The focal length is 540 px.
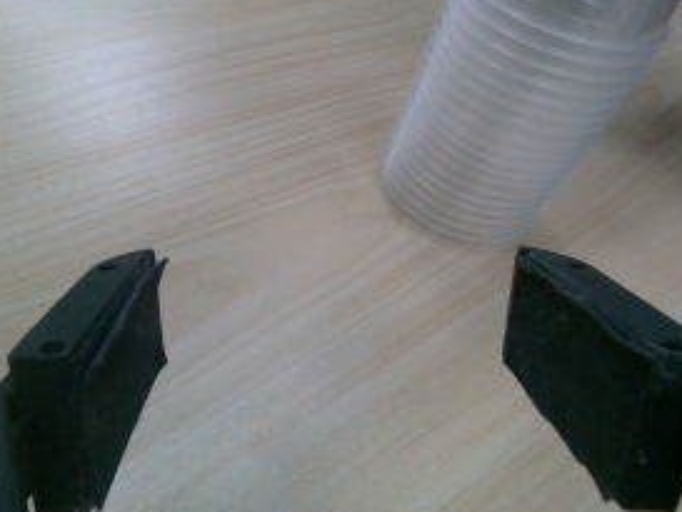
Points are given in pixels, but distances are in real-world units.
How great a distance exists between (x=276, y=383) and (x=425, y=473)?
52 mm

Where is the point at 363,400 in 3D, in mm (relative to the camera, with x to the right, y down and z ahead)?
(7, 46, 173)

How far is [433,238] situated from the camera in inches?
8.90

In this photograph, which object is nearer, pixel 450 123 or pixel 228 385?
pixel 228 385

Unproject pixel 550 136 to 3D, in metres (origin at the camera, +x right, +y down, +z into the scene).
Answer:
(0.069, -0.040, 0.187)

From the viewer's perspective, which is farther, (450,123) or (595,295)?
(450,123)

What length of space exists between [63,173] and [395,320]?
0.139 m

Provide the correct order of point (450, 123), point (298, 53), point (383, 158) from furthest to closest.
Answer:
point (298, 53) > point (383, 158) > point (450, 123)

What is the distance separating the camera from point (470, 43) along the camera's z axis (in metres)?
0.175

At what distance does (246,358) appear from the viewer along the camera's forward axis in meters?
0.172

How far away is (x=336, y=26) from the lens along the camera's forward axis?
1.061 feet

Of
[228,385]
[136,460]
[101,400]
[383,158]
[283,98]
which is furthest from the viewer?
[283,98]

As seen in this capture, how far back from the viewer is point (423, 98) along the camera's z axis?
20.2 cm

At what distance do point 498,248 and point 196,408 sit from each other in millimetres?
139

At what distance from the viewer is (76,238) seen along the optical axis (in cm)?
18.3

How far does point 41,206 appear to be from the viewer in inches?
7.39

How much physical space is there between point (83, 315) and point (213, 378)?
9.8 cm

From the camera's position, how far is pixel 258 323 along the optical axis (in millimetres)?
181

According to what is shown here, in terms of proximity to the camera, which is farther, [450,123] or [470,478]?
[450,123]

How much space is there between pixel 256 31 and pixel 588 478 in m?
0.262

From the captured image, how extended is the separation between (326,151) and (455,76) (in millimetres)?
79

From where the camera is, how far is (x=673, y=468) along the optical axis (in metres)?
0.075

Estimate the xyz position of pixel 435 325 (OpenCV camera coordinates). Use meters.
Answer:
(0.033, 0.025, 0.200)
